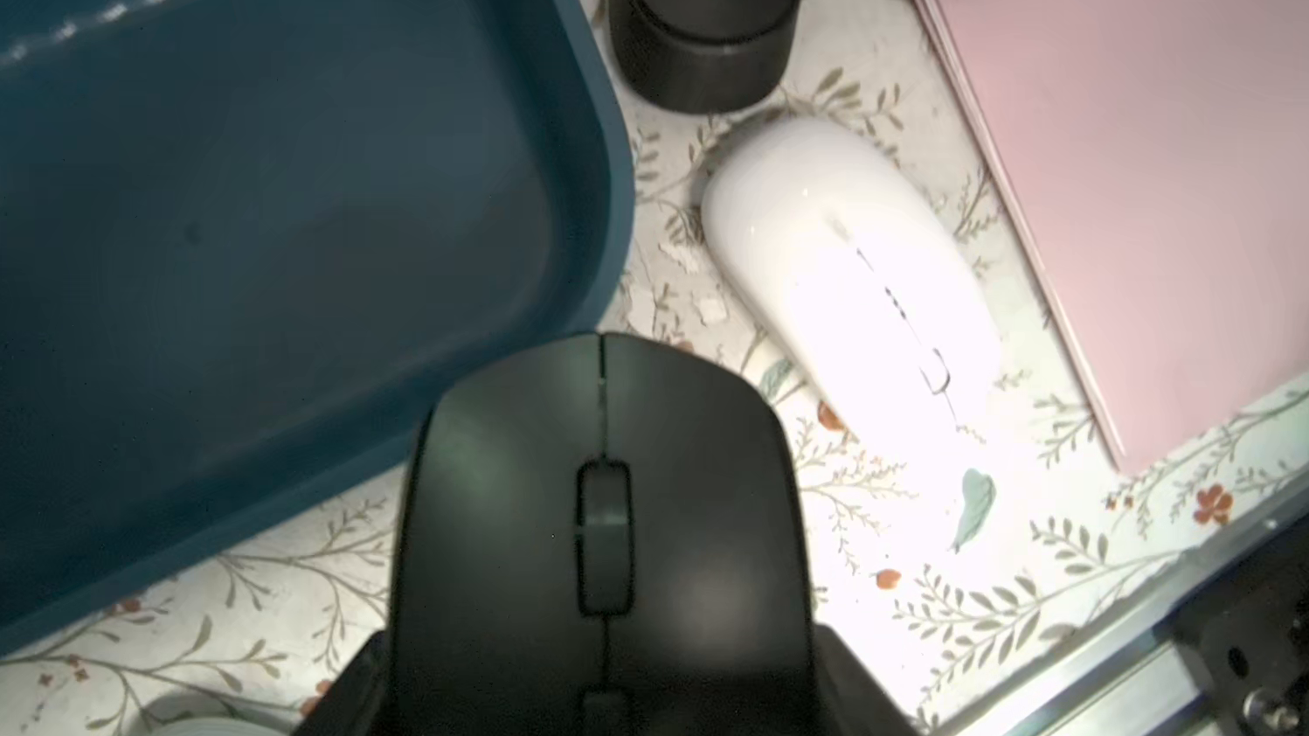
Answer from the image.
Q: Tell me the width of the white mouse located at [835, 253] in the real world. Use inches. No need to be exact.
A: 2 inches, roughly.
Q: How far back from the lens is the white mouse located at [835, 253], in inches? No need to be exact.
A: Maybe 7 inches.
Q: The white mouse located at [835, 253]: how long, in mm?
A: Approximately 107 millimetres.
